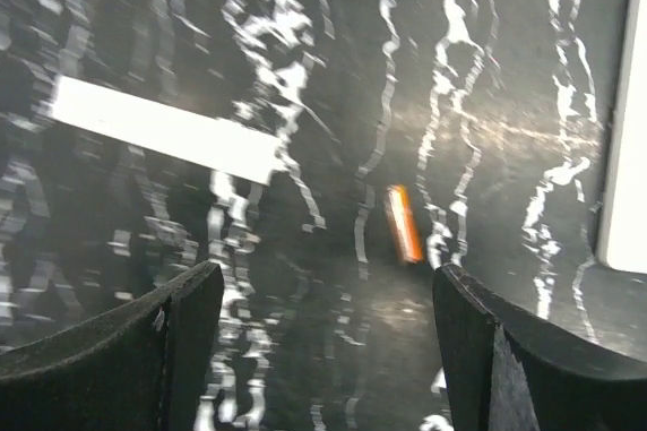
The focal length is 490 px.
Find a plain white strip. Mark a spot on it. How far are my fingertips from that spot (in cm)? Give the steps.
Where the fingertips would meet: at (324, 274), depth ≈ 14.9 cm
Plain white strip: at (210, 143), depth ≈ 30.0 cm
Forward = object depth - fingertip depth = 30.0 - 14.9 = 15.1 cm
Right of the fingertips ≈ -7.7 cm
Down from the fingertips ≈ -6.3 cm
Total distance = sqrt(forward^2 + right^2 + down^2) = sqrt(15.1^2 + (-7.7)^2 + (-6.3)^2) = 18.1 cm
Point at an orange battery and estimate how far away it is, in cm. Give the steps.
Position in the image: (397, 199)
Edge pixels: (392, 185), (412, 263)
Apparent size = sqrt((412 - 392)^2 + (263 - 185)^2) = 81 px
Physical size ≈ 4.5 cm
Distance = focal length * physical size / apparent size = 490 * 4.5 / 81 = 27.2 cm
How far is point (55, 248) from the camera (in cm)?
32.6
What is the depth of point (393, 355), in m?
0.285
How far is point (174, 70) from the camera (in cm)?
30.3
